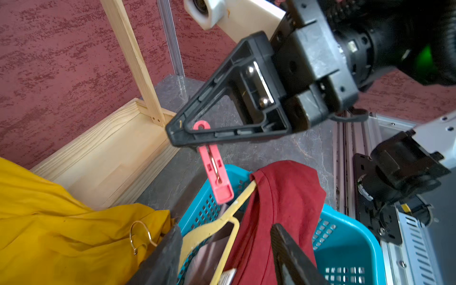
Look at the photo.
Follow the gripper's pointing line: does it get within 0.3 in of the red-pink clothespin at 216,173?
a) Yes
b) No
b)
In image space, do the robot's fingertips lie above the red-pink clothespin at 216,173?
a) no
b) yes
a)
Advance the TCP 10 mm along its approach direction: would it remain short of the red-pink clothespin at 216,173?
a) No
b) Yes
b)
